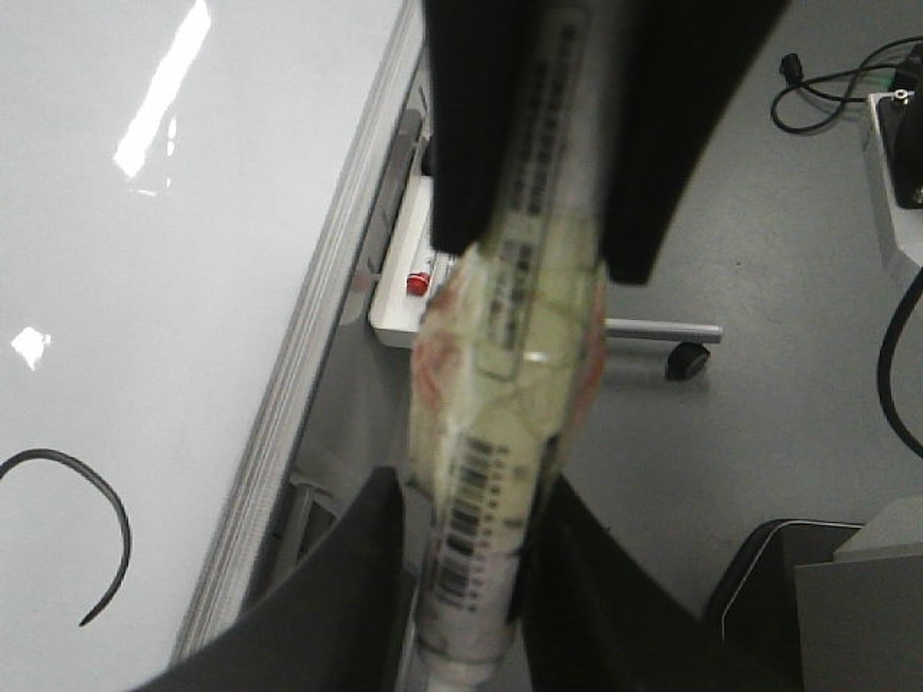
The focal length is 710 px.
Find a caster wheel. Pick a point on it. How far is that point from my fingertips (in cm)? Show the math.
Where the fingertips would meet: pixel (460, 519), depth ~ 11.6 cm
Caster wheel: pixel (687, 359), depth ~ 114.3 cm
Ahead = object depth - fingertip depth = 114.3 - 11.6 = 102.7 cm
Right of the fingertips ~ 36.0 cm
Down from the fingertips ~ 3.5 cm
Distance = sqrt(ahead**2 + right**2 + down**2) = sqrt(102.7**2 + 36.0**2 + 3.5**2) = 108.9 cm
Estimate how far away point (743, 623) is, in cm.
84.2
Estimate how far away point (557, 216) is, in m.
0.081
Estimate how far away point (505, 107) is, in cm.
7.8
